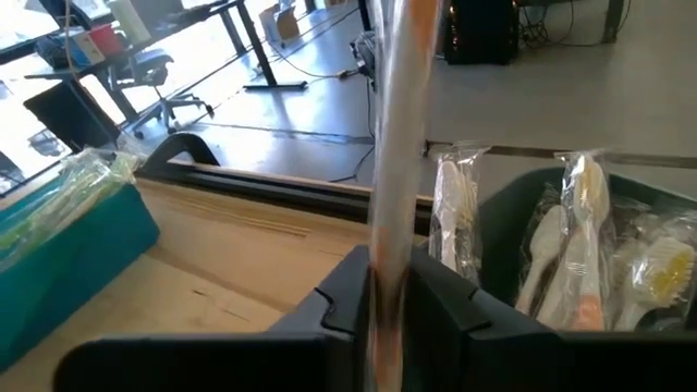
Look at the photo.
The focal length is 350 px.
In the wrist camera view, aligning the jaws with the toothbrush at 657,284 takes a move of 10.0 centimeters right and 2.0 centimeters down.
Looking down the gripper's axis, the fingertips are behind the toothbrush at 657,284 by 1.3 centimeters.
